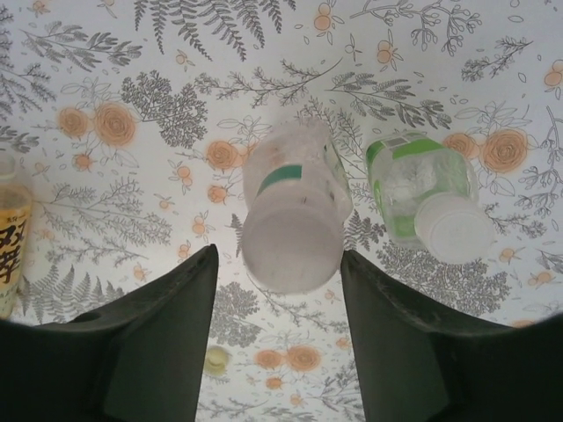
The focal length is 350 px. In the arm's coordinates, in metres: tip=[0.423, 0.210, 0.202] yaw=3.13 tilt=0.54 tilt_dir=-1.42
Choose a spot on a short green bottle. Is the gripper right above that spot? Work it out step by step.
Short green bottle: at (413, 188)
Where the gripper would land: (279, 254)
Gap right in the image ≈ 0.070 m
Gap up in the image ≈ 0.013 m
Image right, in the arm's axes = (cos(yaw), sin(yaw)) = (cos(3.13), sin(3.13)) = (-1.000, 0.012)
Image up, in the arm's axes = (-sin(yaw), cos(yaw)) = (-0.012, -1.000)
Move = gap right × image right + gap up × image up = 0.070 × (-1.000, 0.012) + 0.013 × (-0.012, -1.000) = (-0.070, -0.012) m
New position = tip + move = (0.423, 0.210) + (-0.070, -0.012) = (0.353, 0.198) m
Distance to move = √((-0.070)² + (-0.012)²) = 0.071 m
Lined up (within 0.02 m)? 0.071 ≥ 0.02, so no
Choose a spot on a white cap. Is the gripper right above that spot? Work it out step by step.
White cap: at (453, 229)
Where the gripper would land: (279, 254)
Gap right in the image ≈ 0.082 m
Gap up in the image ≈ 0.003 m
Image right, in the arm's axes = (cos(yaw), sin(yaw)) = (cos(3.13), sin(3.13)) = (-1.000, 0.012)
Image up, in the arm's axes = (-sin(yaw), cos(yaw)) = (-0.012, -1.000)
Move = gap right × image right + gap up × image up = 0.082 × (-1.000, 0.012) + 0.003 × (-0.012, -1.000) = (-0.082, -0.002) m
New position = tip + move = (0.423, 0.210) + (-0.082, -0.002) = (0.341, 0.208) m
Distance to move = √((-0.082)² + (-0.002)²) = 0.082 m
Lined up (within 0.02 m)? 0.082 ≥ 0.02, so no
